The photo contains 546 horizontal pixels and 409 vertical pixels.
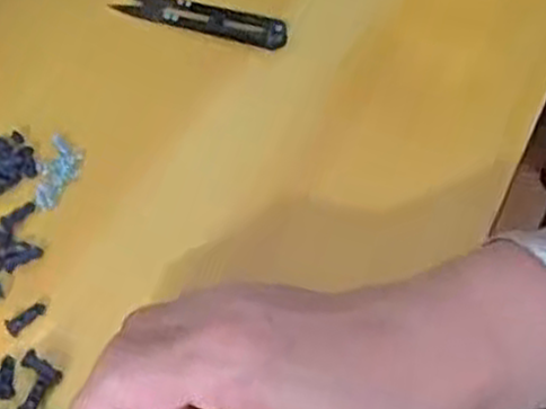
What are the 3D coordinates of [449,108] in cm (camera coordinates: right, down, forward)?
(9.3, -5.1, 48.5)

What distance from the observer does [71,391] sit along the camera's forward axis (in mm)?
326

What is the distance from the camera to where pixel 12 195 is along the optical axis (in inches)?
15.21

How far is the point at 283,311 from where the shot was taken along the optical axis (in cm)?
26.7

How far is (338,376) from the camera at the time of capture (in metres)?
0.26

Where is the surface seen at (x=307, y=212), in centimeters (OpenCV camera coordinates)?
(1.4, 0.3, 39.1)

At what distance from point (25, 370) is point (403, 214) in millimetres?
174

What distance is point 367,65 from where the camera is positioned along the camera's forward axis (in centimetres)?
46.7

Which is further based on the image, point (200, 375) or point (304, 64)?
point (304, 64)

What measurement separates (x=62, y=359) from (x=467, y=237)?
0.18 m

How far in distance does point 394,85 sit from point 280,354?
0.820 feet

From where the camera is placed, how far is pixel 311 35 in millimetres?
475

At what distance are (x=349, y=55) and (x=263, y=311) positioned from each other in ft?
0.76

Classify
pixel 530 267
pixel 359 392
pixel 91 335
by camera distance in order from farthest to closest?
1. pixel 91 335
2. pixel 530 267
3. pixel 359 392

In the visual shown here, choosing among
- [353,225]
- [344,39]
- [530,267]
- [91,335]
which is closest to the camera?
[530,267]

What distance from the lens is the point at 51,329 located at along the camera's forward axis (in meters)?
0.34

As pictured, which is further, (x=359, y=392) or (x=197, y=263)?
(x=197, y=263)

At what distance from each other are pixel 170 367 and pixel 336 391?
0.154 feet

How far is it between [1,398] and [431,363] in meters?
0.16

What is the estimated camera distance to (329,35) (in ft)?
1.55

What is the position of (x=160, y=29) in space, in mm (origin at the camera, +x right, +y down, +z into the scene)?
(-60, -94, 477)

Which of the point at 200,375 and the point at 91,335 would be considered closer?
the point at 200,375

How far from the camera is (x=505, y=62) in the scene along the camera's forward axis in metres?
0.47
